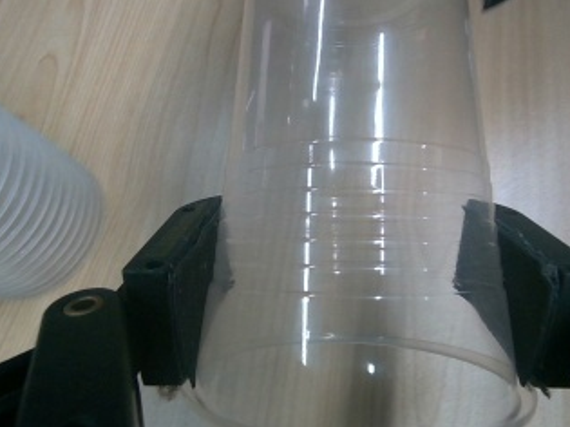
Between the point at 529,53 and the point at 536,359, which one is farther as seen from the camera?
the point at 529,53

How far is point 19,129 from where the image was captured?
153 millimetres

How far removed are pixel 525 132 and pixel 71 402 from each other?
0.187 metres

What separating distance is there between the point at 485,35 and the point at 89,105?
0.687ft

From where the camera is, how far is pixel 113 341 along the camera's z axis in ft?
0.200

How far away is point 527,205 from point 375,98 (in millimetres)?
112

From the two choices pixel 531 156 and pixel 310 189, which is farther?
pixel 531 156

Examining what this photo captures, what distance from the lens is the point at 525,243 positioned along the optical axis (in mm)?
72

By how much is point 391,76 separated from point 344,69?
0.010 meters

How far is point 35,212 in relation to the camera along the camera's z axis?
0.151 m

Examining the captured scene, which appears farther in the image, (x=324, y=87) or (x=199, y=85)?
(x=199, y=85)

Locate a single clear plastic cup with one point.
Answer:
[350,132]

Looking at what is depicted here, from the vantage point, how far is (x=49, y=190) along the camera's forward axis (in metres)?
0.158

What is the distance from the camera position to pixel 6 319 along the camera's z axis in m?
0.179

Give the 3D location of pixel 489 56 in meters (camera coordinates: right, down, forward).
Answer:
(0.099, -0.076, 0.184)

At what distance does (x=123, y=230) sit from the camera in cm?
18.4

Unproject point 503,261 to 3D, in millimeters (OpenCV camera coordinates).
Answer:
(44, 10, 77)

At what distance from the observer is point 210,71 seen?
0.689 ft
